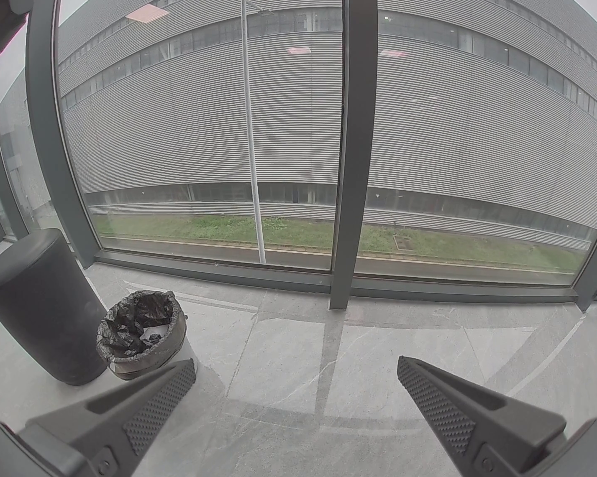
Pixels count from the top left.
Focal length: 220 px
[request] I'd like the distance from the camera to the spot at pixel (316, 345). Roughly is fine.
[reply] 26 in.
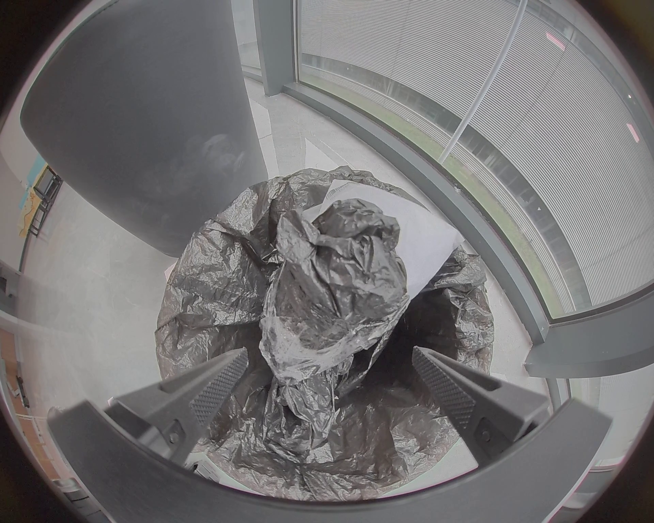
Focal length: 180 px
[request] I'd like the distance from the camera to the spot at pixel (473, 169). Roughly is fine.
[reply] 13 in.
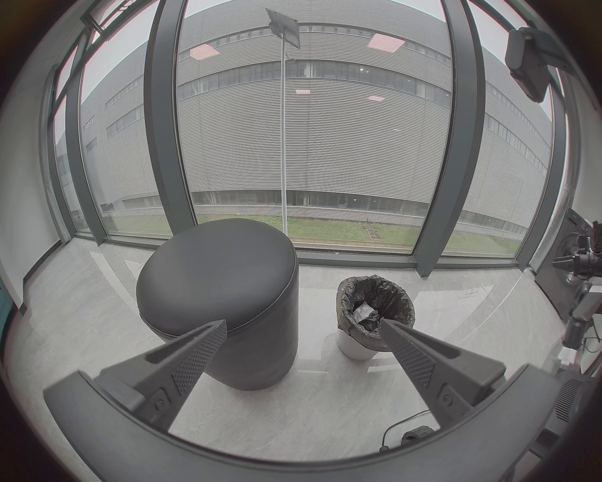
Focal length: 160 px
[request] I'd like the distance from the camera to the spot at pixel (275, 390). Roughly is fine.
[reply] 16 in.
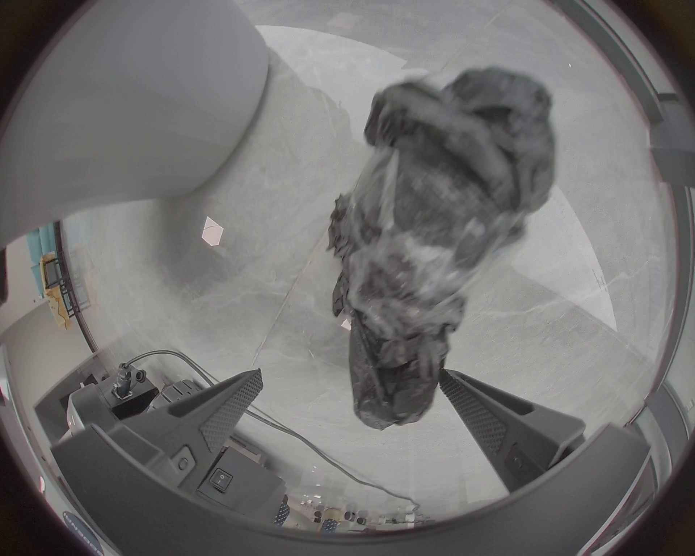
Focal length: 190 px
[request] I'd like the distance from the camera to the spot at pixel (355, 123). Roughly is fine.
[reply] 4 in.
